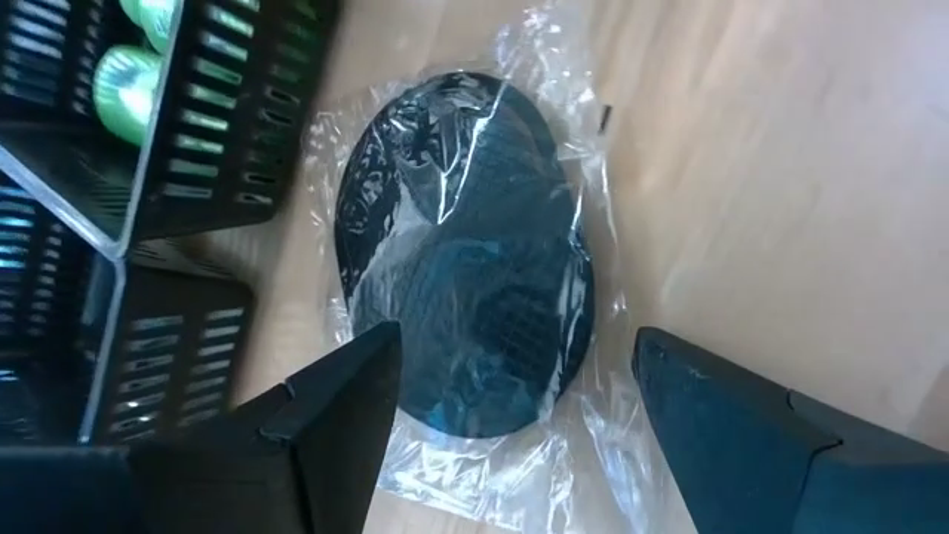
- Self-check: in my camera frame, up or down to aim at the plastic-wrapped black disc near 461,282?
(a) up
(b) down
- (a)
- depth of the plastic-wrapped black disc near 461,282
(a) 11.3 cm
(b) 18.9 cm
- (a)
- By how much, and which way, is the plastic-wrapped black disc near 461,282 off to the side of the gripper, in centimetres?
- 1.4 cm to the left
